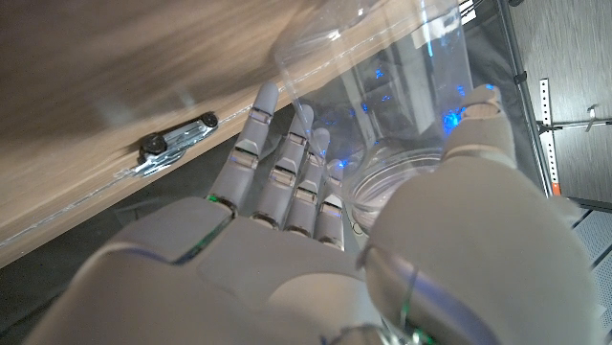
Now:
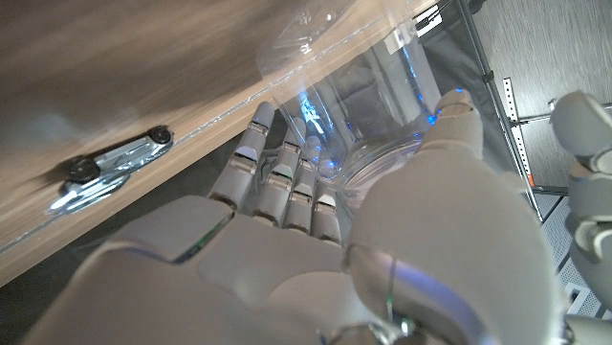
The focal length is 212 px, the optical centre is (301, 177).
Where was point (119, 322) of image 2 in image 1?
on the gripper
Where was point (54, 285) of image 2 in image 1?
hidden
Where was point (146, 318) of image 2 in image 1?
on the gripper
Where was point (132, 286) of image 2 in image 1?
on the gripper
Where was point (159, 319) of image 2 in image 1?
on the gripper
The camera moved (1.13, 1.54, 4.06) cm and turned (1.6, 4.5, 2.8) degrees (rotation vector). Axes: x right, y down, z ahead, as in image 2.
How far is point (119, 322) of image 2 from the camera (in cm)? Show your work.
In image 1: it moves with the camera, so can't triangulate
Estimated depth ≈ 4.4 cm
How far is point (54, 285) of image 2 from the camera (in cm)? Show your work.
In image 1: hidden, so can't triangulate
Estimated depth ≈ 34.7 cm
